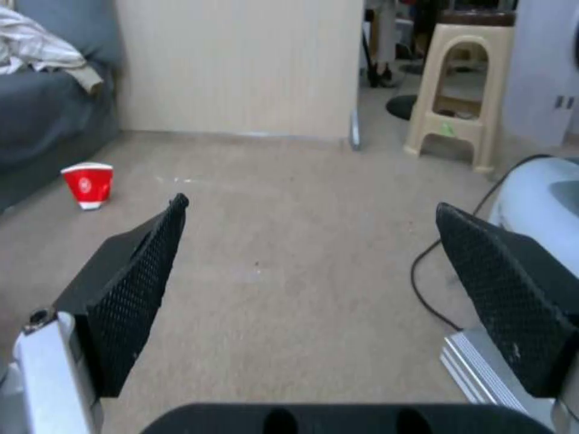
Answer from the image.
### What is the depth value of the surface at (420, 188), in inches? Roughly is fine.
43 in.

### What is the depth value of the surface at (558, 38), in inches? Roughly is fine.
50 in.

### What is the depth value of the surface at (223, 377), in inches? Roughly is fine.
21 in.

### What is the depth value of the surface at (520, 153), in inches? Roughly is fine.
53 in.

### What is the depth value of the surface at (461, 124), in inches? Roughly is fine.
46 in.

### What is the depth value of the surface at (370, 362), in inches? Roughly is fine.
22 in.

